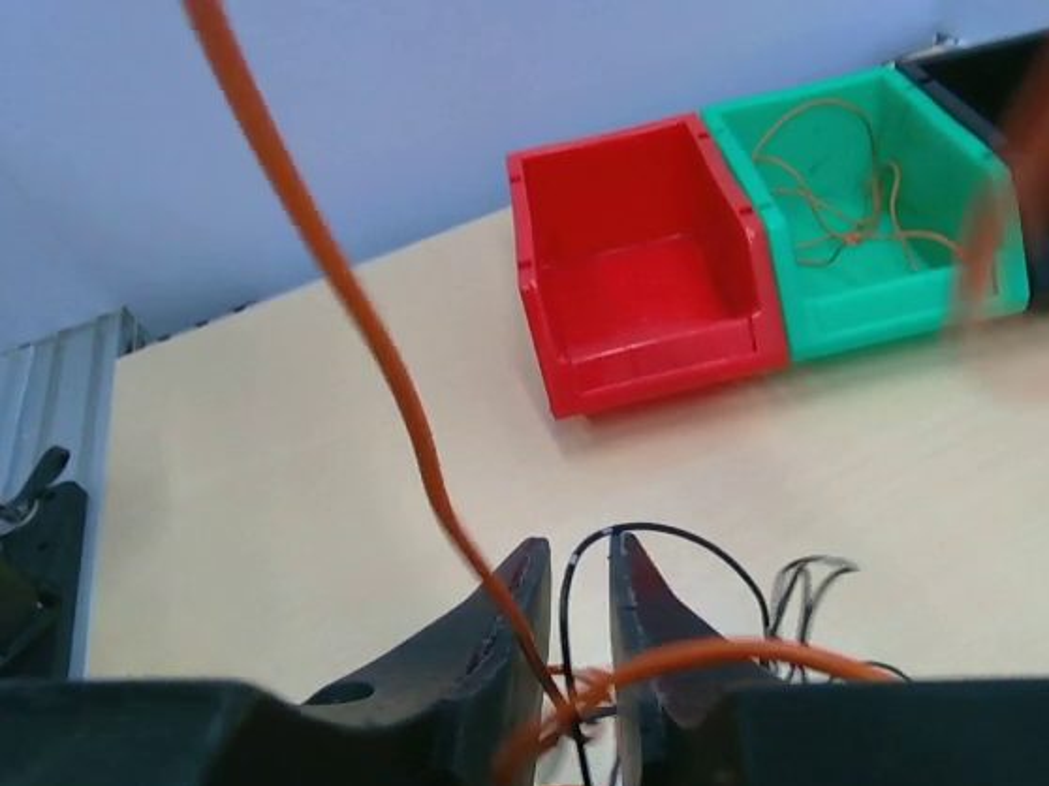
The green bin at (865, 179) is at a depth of 47.5 centimetres.
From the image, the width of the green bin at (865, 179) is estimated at 12.1 centimetres.
